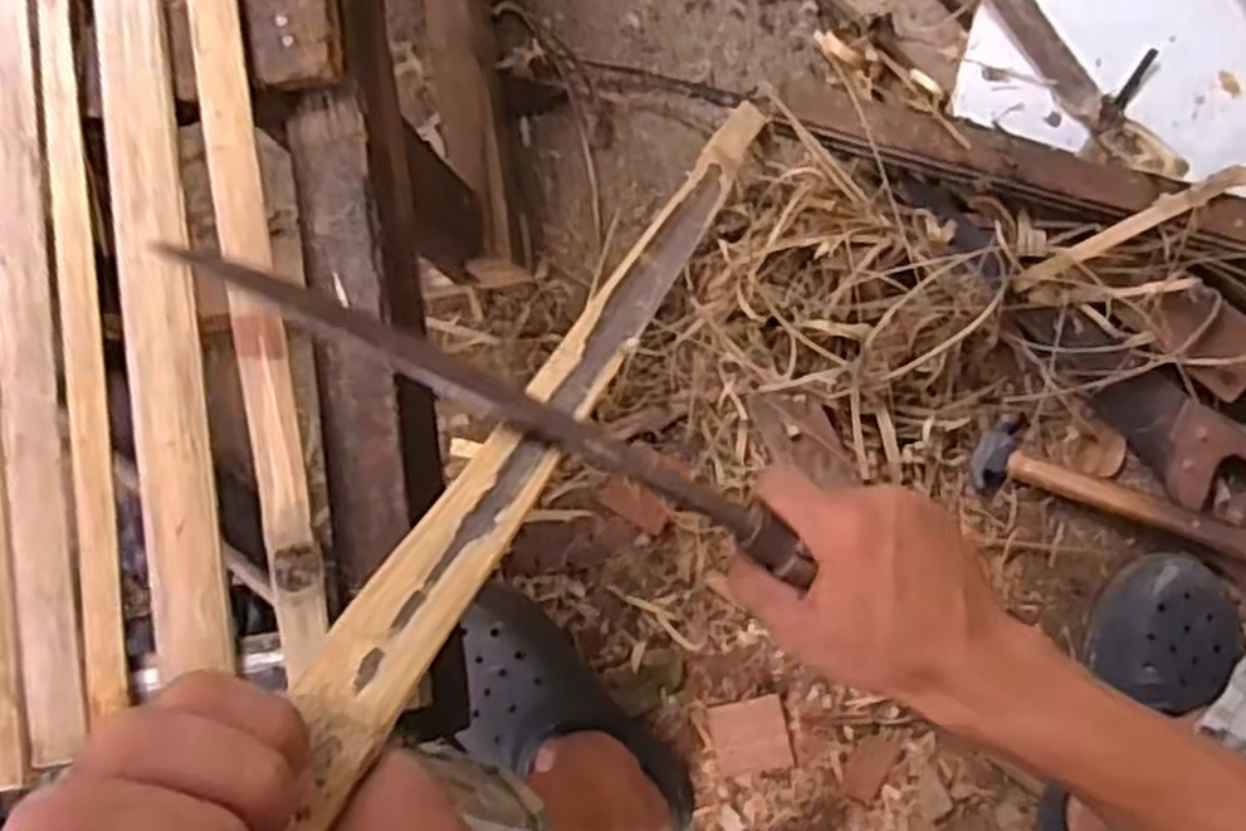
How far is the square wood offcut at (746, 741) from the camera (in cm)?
83.6
